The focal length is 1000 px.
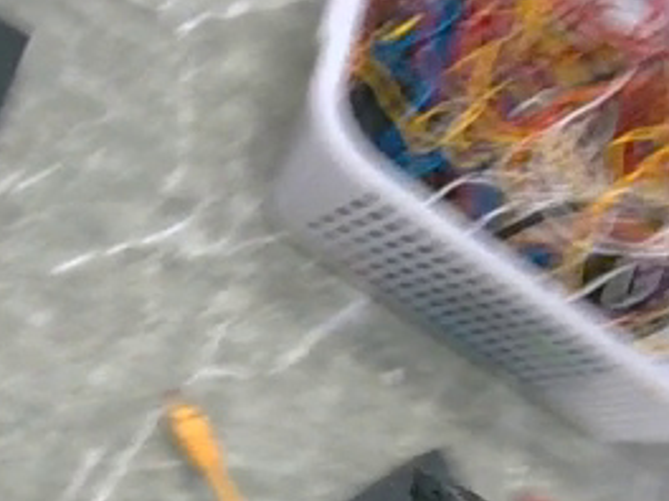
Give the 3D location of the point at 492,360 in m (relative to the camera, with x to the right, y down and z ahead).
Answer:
(0.089, 0.064, 0.572)

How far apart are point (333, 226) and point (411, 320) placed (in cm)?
11.0

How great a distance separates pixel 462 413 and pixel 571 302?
93mm

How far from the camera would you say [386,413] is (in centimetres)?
52.9

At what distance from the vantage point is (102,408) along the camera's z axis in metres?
0.426

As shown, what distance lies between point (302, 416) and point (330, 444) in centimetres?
2.1

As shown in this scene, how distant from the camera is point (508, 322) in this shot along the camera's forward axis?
516 mm

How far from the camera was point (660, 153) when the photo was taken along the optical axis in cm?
57.4

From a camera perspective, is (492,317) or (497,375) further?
(497,375)

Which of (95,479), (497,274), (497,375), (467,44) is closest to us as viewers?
(95,479)

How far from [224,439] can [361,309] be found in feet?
0.414

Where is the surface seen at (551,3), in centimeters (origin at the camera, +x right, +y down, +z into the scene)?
(12.1, -13.8, 59.9)

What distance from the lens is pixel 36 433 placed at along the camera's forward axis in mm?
402

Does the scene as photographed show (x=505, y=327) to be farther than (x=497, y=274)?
Yes

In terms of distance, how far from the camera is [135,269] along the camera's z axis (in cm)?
46.9

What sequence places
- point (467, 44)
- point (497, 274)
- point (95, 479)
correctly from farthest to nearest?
point (467, 44) → point (497, 274) → point (95, 479)

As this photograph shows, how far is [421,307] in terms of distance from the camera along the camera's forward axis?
529 mm

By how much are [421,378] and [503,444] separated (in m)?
0.065

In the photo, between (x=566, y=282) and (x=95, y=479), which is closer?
(x=95, y=479)

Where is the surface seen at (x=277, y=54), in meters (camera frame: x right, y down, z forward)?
(-0.035, -0.113, 0.598)

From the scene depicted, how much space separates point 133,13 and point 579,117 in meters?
0.239

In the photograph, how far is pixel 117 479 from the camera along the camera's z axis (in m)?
0.415

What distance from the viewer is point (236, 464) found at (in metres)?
0.457
